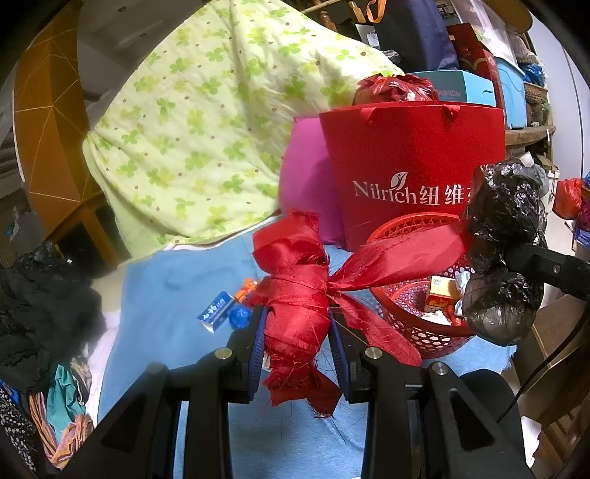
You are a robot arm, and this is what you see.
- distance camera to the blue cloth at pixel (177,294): 60.7 centimeters.
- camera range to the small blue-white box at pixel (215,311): 44.3 centimeters.
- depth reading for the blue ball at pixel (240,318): 38.9 centimeters.
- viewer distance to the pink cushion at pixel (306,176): 55.5 centimeters.
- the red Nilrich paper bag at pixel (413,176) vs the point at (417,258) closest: The point at (417,258).
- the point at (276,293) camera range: 11.1 centimeters.
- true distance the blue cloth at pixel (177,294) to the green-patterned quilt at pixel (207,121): 78.3 centimeters.
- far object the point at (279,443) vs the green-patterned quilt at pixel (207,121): The green-patterned quilt at pixel (207,121).
